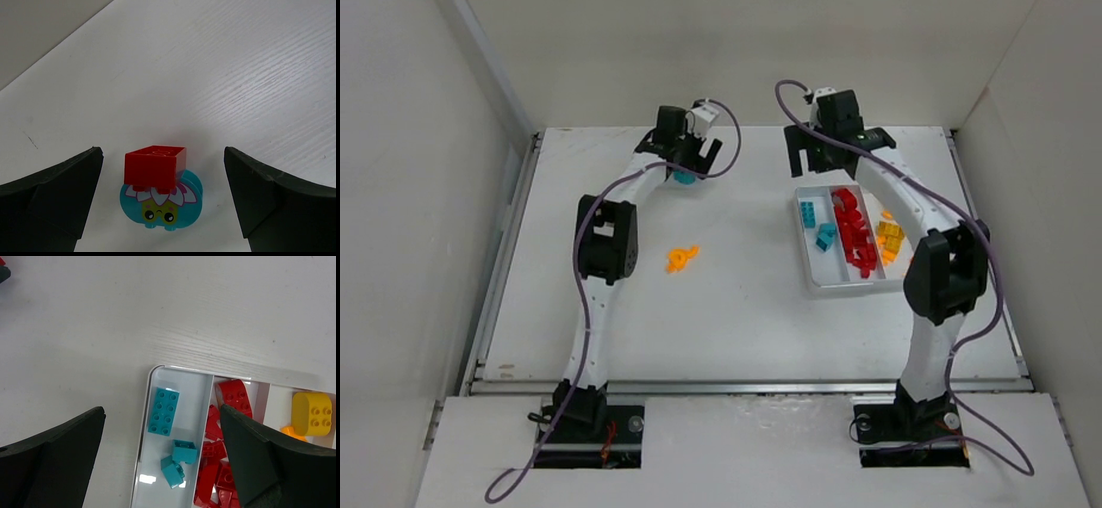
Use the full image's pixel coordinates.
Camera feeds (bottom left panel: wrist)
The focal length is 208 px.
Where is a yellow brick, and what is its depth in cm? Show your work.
Position in the image: (312, 412)
Edge pixels: (310, 435), (313, 392)
Size in pixels = √((313 - 310)² + (435 - 392)²) = 43 px
True size ≈ 6.1 cm
Depth = focal length · true size / size in pixels = 208 · 6.1 / 43 = 29.5 cm
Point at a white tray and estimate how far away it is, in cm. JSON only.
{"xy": [178, 368], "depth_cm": 28.2}
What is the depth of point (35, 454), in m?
0.073
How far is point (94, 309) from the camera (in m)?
0.299
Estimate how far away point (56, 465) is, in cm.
8.7
